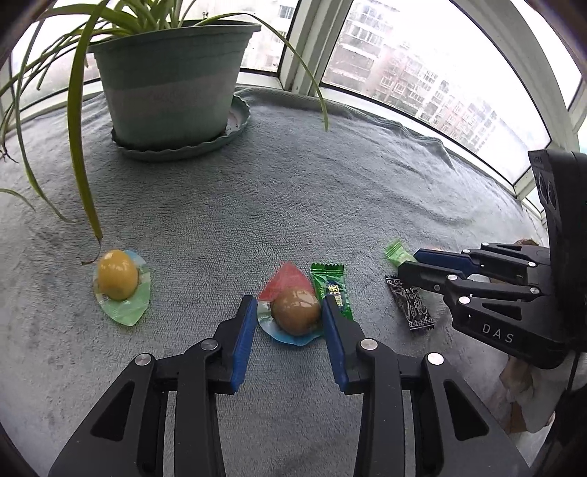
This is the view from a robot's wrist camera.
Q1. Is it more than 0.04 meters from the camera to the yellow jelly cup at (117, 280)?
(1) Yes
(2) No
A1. (1)

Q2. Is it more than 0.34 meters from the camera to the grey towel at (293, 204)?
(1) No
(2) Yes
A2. (1)

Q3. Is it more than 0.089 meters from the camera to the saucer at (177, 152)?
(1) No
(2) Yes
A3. (2)

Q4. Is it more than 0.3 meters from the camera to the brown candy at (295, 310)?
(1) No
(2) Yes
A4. (1)

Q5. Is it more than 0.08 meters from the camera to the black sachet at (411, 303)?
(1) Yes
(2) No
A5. (1)

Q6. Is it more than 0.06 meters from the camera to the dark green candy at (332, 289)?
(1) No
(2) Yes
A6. (2)

